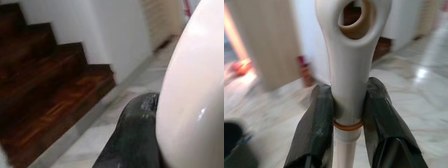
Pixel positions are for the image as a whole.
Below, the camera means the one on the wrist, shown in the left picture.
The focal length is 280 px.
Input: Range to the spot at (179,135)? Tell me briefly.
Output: 5.6 cm or so.
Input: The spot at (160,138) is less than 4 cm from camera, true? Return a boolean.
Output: False
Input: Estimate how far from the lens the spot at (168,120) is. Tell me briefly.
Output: That's 5.9 cm.
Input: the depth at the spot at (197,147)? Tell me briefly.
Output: That's 5.4 cm.
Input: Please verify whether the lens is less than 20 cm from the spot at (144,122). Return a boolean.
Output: True
